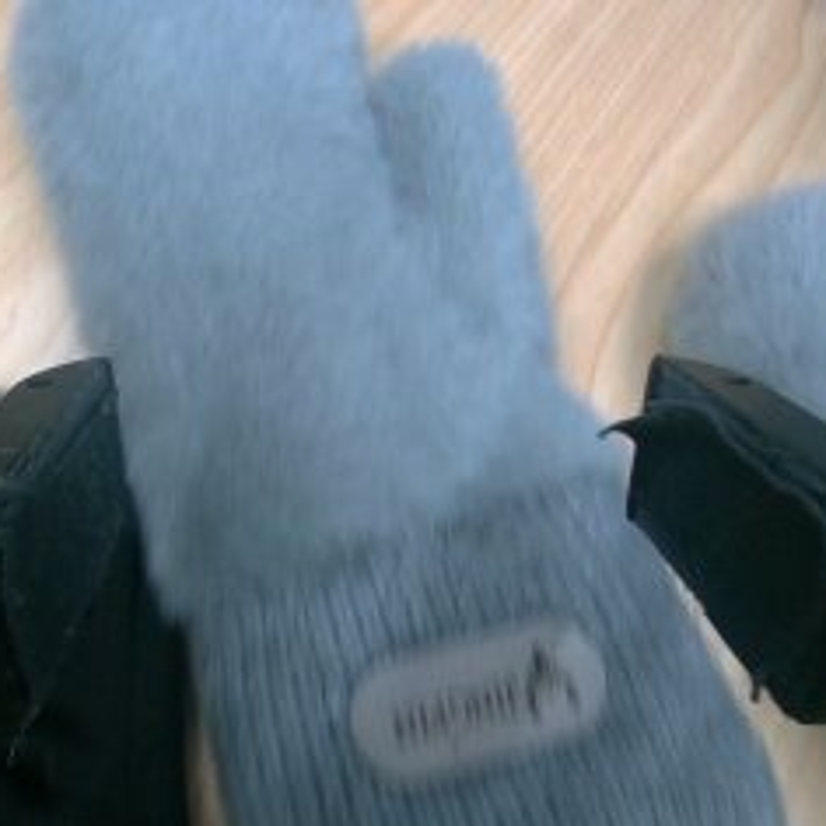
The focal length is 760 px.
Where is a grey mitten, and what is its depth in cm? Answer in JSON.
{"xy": [582, 722], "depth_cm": 12.9}
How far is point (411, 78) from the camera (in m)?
0.186
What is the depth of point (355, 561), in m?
0.140
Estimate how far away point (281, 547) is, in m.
0.141
